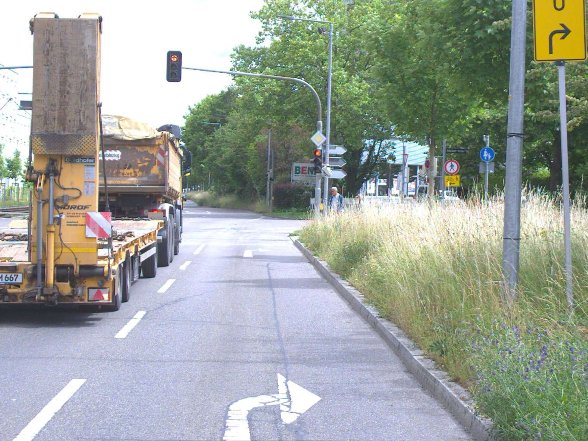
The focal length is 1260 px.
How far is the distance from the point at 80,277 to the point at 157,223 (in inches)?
300

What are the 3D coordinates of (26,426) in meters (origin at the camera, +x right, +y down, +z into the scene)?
(-1.75, 1.34, 8.23)

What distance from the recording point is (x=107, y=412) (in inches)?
346

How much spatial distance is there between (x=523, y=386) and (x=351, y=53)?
71.0 metres

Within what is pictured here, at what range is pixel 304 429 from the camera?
8.41 m

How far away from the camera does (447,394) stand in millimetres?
9194

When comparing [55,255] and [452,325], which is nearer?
[452,325]

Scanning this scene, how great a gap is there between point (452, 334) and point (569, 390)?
3.45m

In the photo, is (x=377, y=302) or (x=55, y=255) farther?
(x=377, y=302)

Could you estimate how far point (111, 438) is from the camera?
7.91 m

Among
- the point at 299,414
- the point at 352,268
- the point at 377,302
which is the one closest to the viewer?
the point at 299,414

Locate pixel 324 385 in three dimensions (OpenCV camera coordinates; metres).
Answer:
(0.24, 1.32, 10.17)

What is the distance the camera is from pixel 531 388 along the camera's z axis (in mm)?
6367

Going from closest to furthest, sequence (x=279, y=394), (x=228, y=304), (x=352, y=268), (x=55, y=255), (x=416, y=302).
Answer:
1. (x=279, y=394)
2. (x=416, y=302)
3. (x=55, y=255)
4. (x=228, y=304)
5. (x=352, y=268)

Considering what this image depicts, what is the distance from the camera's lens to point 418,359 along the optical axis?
10965mm

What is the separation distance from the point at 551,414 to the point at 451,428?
2036mm

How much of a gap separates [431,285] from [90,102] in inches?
166

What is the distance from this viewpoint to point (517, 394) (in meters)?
6.58

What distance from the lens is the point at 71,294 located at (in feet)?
45.8

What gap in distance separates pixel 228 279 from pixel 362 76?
176ft

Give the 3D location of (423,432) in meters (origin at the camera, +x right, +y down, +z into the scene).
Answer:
(0.84, 1.37, 8.20)

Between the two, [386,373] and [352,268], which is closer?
[386,373]

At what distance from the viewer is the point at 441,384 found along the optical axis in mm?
9649
